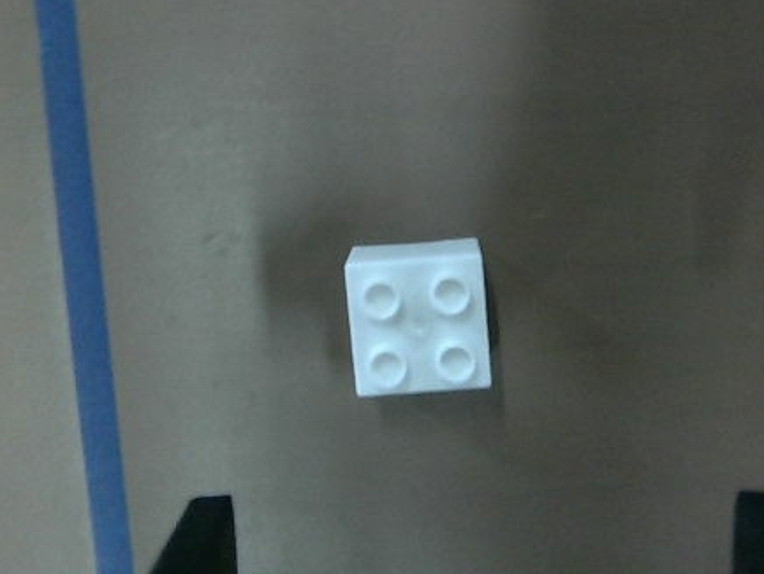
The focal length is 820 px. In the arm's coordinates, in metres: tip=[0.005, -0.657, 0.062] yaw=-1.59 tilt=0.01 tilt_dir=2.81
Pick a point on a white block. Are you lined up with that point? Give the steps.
White block: at (414, 294)
Spot straight below the gripper: (475, 403)
Gap right in the image ≈ -0.015 m
Gap up in the image ≈ 0.034 m
Image right, in the arm's axes = (cos(yaw), sin(yaw)) = (cos(-1.59), sin(-1.59)) = (-0.019, -1.000)
Image up, in the arm's axes = (-sin(yaw), cos(yaw)) = (1.000, -0.019)
Move = gap right × image right + gap up × image up = -0.015 × (-0.019, -1.000) + 0.034 × (1.000, -0.019) = (0.034, 0.014) m
Target = tip + move = (0.005, -0.657) + (0.034, 0.014) = (0.039, -0.643) m
Distance to move = √(0.034² + 0.014²) = 0.037 m
Lined up (within 0.02 m)? 0.037 ≥ 0.02, so no
